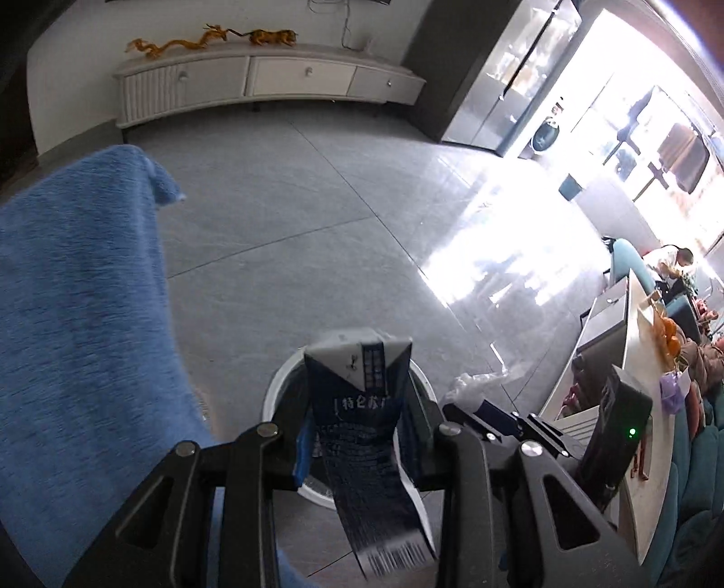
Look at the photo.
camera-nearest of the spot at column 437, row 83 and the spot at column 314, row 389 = spot at column 314, row 389
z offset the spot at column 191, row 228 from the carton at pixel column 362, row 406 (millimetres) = 599
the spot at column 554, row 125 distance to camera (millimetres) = 1990
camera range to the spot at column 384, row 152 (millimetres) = 1275
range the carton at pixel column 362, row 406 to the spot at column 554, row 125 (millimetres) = 3505
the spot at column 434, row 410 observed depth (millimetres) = 90
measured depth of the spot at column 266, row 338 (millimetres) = 615
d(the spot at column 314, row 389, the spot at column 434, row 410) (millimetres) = 42
